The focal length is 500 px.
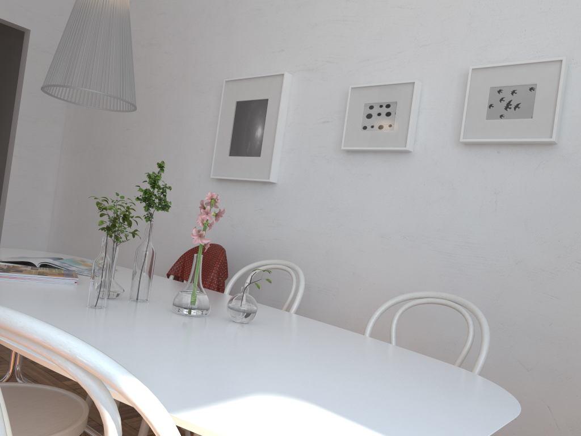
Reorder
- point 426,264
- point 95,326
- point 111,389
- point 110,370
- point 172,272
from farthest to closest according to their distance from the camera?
point 172,272
point 426,264
point 95,326
point 111,389
point 110,370

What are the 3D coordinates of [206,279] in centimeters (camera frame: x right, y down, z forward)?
(-36, 23, 217)

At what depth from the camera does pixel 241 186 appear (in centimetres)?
256

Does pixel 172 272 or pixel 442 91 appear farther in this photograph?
pixel 172 272

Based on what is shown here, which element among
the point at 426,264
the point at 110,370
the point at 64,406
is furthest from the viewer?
the point at 426,264

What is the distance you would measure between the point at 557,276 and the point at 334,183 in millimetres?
951

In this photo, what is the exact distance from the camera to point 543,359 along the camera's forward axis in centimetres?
161

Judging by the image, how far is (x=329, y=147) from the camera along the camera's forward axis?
2.23 metres

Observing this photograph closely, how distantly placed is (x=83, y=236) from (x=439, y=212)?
2589mm

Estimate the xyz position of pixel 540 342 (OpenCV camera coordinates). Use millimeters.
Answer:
(807, 374, 1624)

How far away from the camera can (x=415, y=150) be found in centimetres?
197

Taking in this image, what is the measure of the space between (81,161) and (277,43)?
1.89 meters

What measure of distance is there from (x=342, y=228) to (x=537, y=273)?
78 centimetres

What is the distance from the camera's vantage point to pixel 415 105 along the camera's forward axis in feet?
6.39

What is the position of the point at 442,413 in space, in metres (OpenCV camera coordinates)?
(0.26, 0.32, 0.85)

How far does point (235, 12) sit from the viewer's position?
272cm

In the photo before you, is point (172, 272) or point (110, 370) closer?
point (110, 370)

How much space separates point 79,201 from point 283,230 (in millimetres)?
1945

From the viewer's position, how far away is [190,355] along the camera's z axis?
0.99 metres

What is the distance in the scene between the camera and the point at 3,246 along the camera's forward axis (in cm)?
361

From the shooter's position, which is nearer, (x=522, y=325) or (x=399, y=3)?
(x=522, y=325)

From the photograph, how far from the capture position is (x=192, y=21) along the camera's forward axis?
2.95m

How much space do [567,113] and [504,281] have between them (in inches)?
23.1
